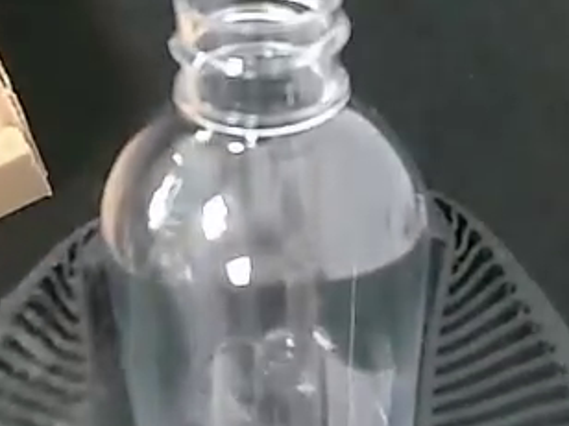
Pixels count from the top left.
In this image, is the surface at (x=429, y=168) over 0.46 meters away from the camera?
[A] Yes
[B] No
B
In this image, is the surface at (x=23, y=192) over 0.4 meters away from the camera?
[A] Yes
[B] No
B
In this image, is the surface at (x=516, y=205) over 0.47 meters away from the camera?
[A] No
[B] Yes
A
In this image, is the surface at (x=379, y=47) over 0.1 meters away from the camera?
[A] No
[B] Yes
B
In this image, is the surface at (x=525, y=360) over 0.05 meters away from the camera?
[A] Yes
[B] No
A
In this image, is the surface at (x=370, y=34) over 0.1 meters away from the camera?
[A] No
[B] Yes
B
